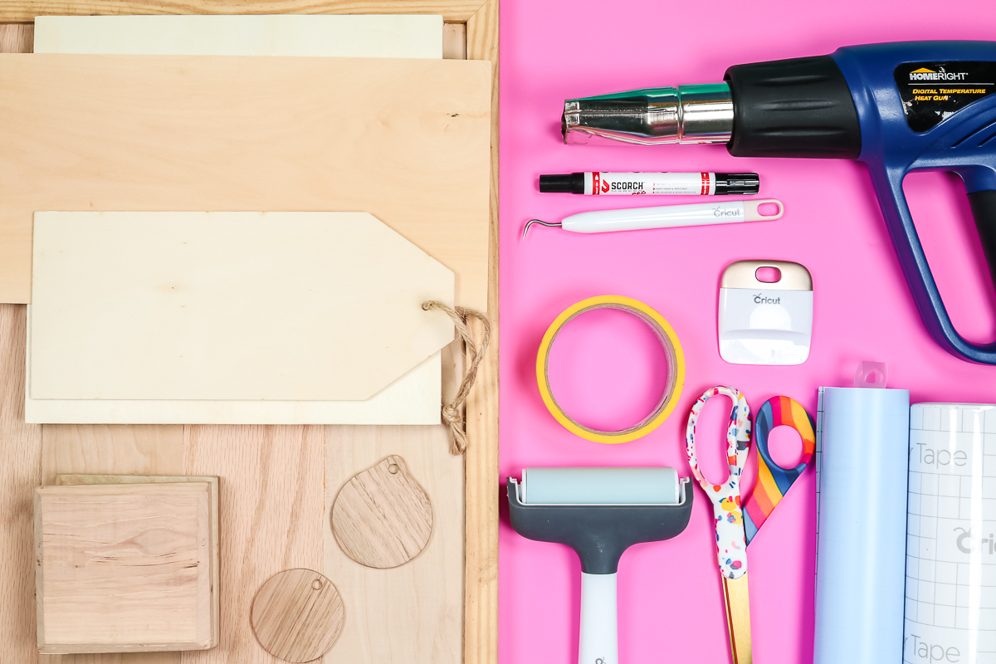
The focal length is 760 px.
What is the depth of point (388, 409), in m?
0.477
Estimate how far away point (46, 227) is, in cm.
47.6
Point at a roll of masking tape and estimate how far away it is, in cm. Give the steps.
Position in the image: (664, 343)
Edges: (536, 374), (683, 363)
Size in the image = √((683 - 536)² + (374 - 363)²) = 147 px
True size ≈ 9.2 cm
Depth = focal length × true size / size in the image = 760 × 9.2 / 147 = 47.6 cm
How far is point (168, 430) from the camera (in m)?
0.488
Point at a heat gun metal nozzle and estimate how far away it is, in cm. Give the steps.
Position in the image: (652, 116)
Edges: (561, 120), (732, 113)
Size in the image = √((732 - 561)² + (120 - 113)²) = 171 px
True size ≈ 10.5 cm
Depth = focal length × true size / size in the image = 760 × 10.5 / 171 = 46.7 cm
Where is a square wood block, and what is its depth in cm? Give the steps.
Position in the image: (126, 563)
Edges: (35, 578), (216, 552)
Size in the image = √((216 - 35)² + (578 - 552)²) = 183 px
True size ≈ 11.2 cm
Depth = focal length × true size / size in the image = 760 × 11.2 / 183 = 46.5 cm
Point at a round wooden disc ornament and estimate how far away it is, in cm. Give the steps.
Position in the image: (383, 515)
Edges: (369, 567), (397, 456)
Size in the image = √((397 - 369)² + (567 - 456)²) = 114 px
True size ≈ 7.2 cm
Depth = focal length × true size / size in the image = 760 × 7.2 / 114 = 48.0 cm
